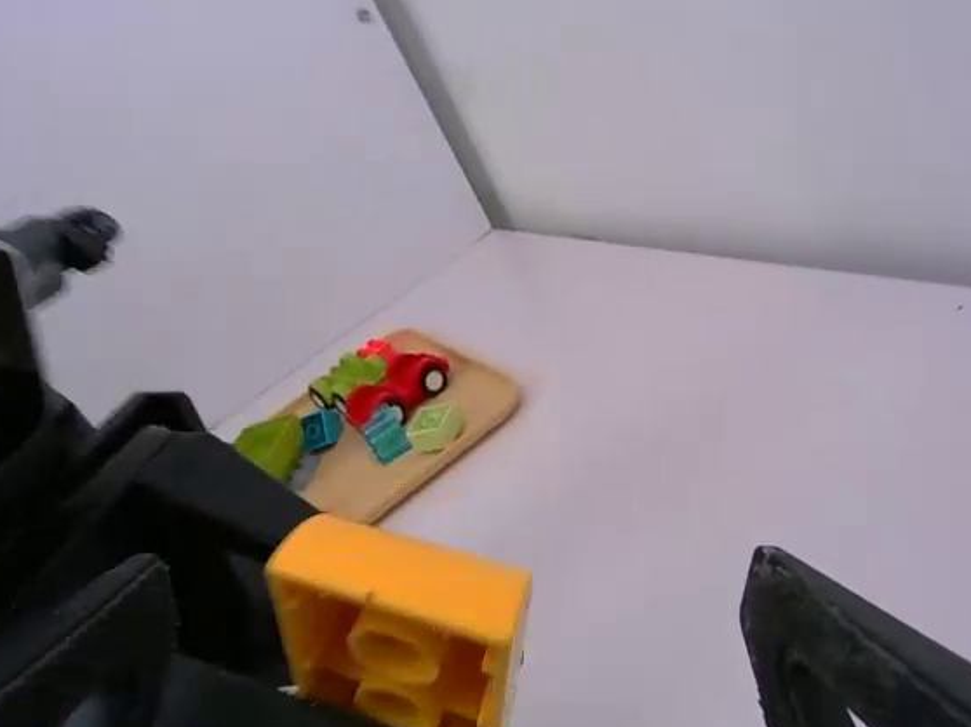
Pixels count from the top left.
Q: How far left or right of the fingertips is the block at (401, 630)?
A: left: 0.3 inches
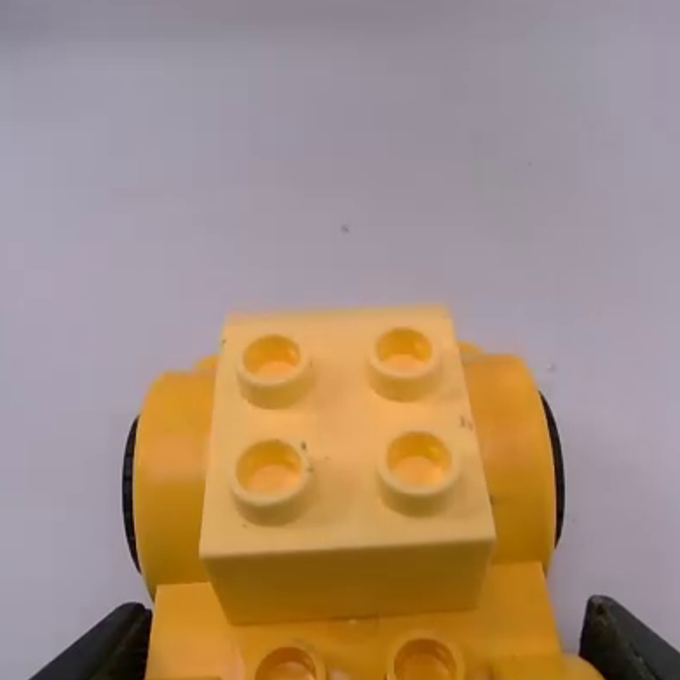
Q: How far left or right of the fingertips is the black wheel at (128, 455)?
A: left: 1.3 inches
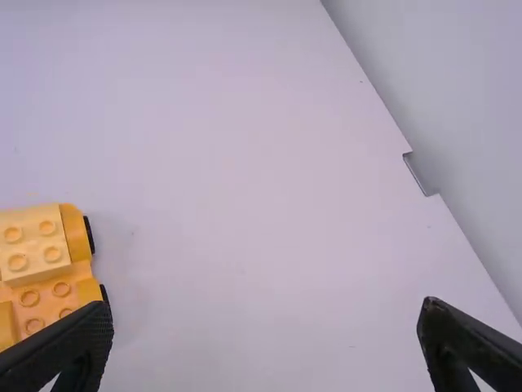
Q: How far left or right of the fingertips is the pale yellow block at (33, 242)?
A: left: 5.1 inches
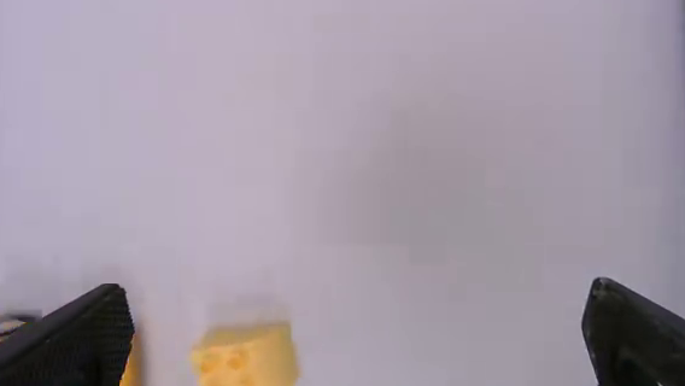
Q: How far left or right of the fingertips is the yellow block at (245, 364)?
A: left: 2.2 inches
